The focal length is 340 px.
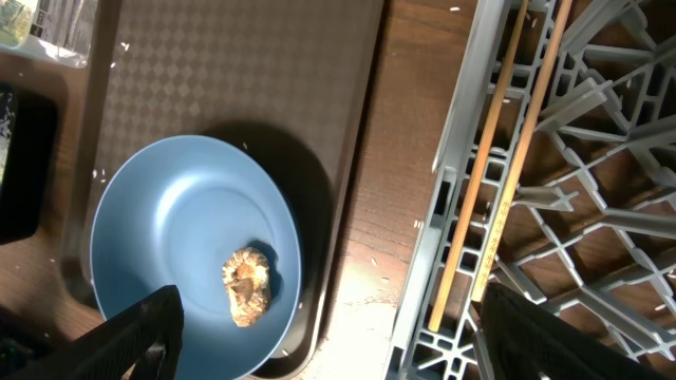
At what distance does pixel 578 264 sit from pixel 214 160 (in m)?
0.290

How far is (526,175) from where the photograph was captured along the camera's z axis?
0.813 ft

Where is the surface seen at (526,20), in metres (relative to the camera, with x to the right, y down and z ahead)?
(0.134, -0.117, 0.237)

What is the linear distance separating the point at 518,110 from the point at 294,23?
0.198 m

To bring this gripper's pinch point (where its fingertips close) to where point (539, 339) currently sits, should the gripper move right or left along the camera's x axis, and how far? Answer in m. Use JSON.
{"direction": "right", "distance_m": 0.040}

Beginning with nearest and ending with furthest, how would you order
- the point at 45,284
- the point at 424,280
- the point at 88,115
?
1. the point at 424,280
2. the point at 88,115
3. the point at 45,284

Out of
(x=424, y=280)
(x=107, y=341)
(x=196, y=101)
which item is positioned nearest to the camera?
(x=107, y=341)

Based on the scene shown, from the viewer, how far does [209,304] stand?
31.7 centimetres

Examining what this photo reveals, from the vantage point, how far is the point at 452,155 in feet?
0.561

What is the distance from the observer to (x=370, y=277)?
282 mm

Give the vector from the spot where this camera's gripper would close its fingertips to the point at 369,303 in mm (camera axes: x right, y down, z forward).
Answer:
(29, 60, 187)

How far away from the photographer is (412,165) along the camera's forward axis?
0.272 meters

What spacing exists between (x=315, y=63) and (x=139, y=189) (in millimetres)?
190

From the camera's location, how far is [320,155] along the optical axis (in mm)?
292

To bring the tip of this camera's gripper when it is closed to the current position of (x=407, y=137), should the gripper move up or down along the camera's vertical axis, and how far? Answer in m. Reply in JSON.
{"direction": "up", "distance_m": 0.075}

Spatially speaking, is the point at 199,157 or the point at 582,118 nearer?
the point at 582,118

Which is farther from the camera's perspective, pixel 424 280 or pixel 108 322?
pixel 424 280

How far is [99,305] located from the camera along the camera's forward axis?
0.947ft

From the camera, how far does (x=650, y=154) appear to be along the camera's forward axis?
0.700 feet

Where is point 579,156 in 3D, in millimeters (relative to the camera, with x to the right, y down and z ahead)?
(168, -22, 234)

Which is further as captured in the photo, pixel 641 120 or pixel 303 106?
pixel 303 106

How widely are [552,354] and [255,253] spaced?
0.251 meters

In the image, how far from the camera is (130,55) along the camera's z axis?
0.355 meters

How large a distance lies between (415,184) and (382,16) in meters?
0.141

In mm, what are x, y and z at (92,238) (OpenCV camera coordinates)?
(-209, 43, 293)

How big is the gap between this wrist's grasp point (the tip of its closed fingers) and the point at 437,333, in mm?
186

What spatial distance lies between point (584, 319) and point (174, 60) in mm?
410
